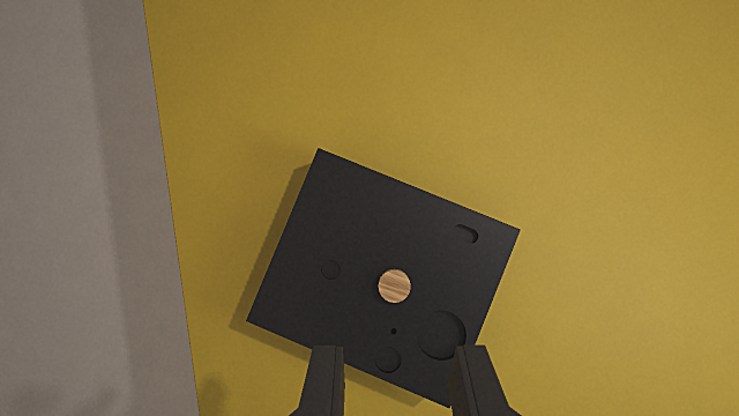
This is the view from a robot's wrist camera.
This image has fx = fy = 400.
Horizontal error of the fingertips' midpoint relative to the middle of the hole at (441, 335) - 0.067 m
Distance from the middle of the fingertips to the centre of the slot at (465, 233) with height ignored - 0.078 m
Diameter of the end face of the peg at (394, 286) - 0.027 m
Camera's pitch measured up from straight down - 3 degrees
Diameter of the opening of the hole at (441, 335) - 0.043 m
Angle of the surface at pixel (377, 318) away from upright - 90 degrees
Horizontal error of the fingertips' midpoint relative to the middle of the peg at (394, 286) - 0.008 m
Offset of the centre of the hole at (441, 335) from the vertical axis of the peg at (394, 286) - 0.059 m
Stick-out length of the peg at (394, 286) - 0.010 m
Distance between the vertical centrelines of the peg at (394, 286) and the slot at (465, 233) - 0.076 m
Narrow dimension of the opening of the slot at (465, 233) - 0.013 m
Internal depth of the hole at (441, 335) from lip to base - 0.008 m
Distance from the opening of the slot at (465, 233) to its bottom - 0.006 m
